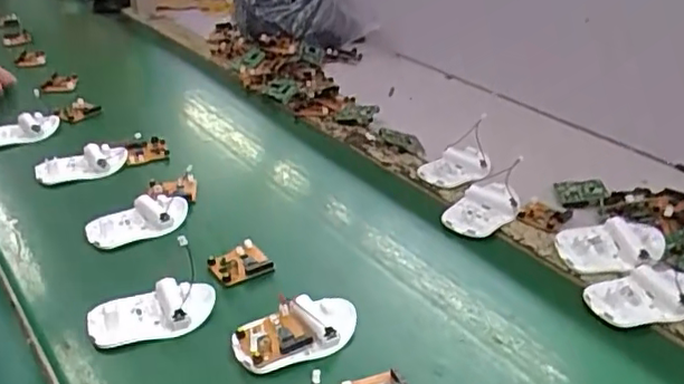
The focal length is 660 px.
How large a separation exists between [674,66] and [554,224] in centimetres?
100.5

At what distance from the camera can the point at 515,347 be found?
0.509 m

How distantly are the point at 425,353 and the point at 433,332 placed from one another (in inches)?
1.03

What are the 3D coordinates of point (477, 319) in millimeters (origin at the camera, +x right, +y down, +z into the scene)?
(111, 105, 540)

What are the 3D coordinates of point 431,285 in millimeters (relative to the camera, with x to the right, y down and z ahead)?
(79, 82, 578)

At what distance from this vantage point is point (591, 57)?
1.449 meters

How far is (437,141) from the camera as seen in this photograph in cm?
98.9

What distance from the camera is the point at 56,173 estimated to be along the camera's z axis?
29.91 inches

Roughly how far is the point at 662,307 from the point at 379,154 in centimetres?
36.7

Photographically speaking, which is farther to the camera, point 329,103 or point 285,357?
point 329,103

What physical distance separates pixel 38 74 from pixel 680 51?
1.289m

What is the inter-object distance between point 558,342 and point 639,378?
0.204 ft

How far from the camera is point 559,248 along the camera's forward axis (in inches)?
24.01

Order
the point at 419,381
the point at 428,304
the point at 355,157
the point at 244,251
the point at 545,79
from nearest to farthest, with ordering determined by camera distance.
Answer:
1. the point at 419,381
2. the point at 428,304
3. the point at 244,251
4. the point at 355,157
5. the point at 545,79

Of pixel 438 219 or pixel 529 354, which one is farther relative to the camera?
pixel 438 219

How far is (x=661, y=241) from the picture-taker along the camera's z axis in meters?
0.614

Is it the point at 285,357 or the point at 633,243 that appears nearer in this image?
the point at 285,357

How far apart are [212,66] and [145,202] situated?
0.461 metres

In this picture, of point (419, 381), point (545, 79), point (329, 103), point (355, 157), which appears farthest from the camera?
point (545, 79)

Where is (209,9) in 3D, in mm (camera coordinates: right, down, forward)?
(-302, -417, 1503)

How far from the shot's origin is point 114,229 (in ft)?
2.148

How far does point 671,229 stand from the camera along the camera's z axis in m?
0.641

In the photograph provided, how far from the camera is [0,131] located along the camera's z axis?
0.843 metres
